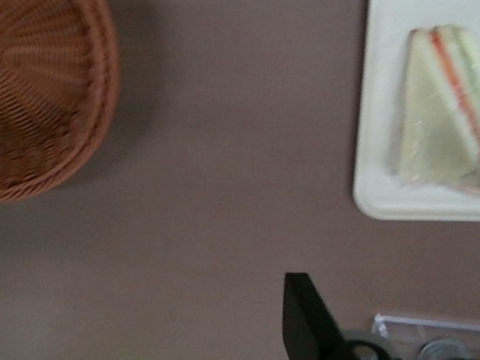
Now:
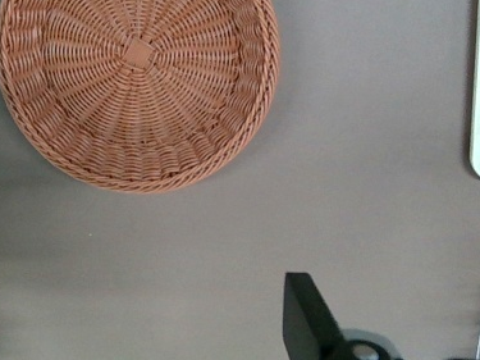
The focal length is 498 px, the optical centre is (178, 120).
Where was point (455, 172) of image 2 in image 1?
[339, 202]
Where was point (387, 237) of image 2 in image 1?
[263, 263]
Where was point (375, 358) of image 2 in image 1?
on the gripper
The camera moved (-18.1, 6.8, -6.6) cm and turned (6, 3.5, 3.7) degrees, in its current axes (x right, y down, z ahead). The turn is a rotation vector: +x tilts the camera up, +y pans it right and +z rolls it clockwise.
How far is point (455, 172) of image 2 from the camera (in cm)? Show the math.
Match in image 1: (339, 202)
Lens distortion: small
Without the rotation = (339, 202) rotated by (-6, -3.5, -3.7) degrees = (316, 245)
Disparity in x = 316 − 455 = -139 px
Pixels from centre = 316 − 178 = 138 px
Depth = (focal length × move right − pixels from centre × move ahead) ÷ disparity = (498 × (-18.1) − 138 × (-6.6)) ÷ (-139) = (-9013.8 − (-910.8)) ÷ (-139) = -8103 ÷ (-139) = 58.3 cm
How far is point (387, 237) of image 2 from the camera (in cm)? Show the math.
Match in image 1: (263, 263)
Lens distortion: small
Without the rotation = (263, 263) rotated by (-6, -3.5, -3.7) degrees = (245, 315)
Disparity in x = 245 − 387 = -142 px
Pixels from centre = 245 − 178 = 67 px
Depth = (focal length × move right − pixels from centre × move ahead) ÷ disparity = (498 × (-18.1) − 67 × (-6.6)) ÷ (-142) = (-9013.8 − (-442.2)) ÷ (-142) = -8571.6 ÷ (-142) = 60.4 cm
